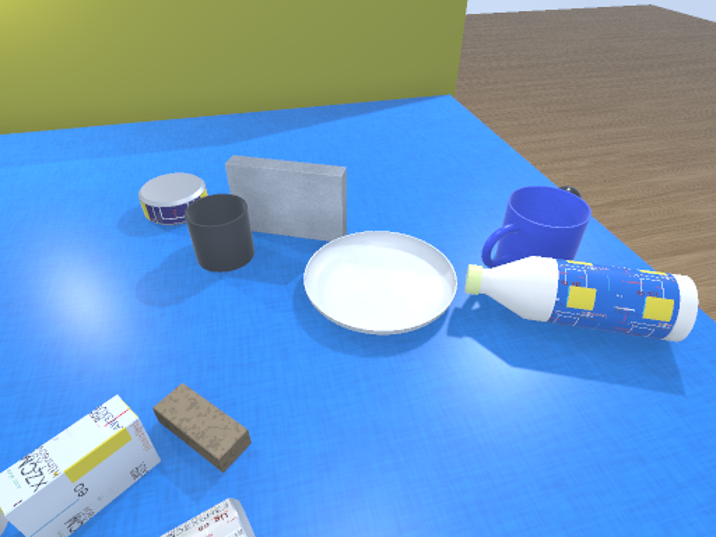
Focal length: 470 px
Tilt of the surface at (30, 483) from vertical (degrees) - 90 degrees
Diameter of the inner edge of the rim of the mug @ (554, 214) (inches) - 3.2 inches
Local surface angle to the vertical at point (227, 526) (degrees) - 76 degrees
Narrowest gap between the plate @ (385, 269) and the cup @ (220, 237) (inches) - 3.0 inches
